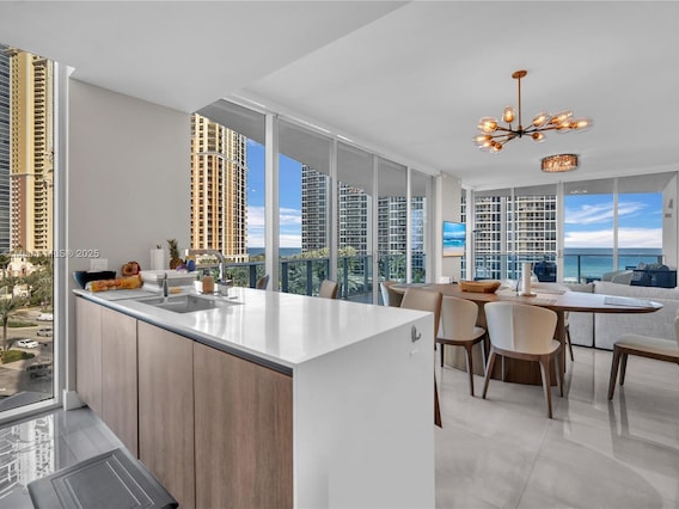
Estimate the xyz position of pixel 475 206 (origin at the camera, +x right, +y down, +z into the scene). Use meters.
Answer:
(3.46, -1.24, 9.19)

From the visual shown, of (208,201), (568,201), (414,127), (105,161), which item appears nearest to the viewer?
(105,161)

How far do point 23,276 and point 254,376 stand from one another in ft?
7.82

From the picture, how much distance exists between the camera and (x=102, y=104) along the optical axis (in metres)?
2.55

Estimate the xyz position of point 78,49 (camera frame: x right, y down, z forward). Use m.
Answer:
(-1.54, -1.21, 2.03)

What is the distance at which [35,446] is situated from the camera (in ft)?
6.58

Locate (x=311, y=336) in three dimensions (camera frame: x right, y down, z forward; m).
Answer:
(-0.09, 0.27, 1.16)

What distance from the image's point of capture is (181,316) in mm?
1443

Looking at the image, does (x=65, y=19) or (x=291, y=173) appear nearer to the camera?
(x=65, y=19)

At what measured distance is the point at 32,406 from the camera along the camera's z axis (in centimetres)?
238

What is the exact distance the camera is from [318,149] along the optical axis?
467 cm

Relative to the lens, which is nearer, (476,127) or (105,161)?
(105,161)

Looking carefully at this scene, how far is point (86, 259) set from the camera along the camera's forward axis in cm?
249

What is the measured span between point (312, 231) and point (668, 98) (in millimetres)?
4073

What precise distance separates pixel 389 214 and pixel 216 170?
3.18m

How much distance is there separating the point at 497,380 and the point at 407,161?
4.17 metres

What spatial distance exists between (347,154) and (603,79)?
2.97 m

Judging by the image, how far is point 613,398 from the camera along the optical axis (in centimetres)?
280

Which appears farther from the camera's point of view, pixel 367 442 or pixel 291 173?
pixel 291 173

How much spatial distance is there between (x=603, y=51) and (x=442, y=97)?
1335 millimetres

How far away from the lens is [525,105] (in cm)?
402

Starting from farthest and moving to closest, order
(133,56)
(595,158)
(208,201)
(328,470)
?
(595,158)
(208,201)
(133,56)
(328,470)

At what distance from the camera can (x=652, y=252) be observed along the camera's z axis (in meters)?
7.45
